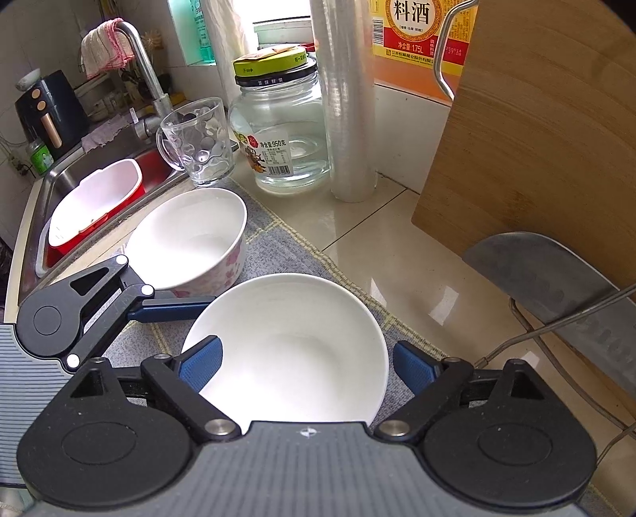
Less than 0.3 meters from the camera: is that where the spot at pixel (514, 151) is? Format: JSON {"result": true}
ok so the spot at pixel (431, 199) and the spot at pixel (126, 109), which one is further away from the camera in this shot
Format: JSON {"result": "spot at pixel (126, 109)"}
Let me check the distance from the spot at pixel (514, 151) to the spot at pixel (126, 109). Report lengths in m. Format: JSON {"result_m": 1.110}
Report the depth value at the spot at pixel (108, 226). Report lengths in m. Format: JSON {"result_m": 0.329}
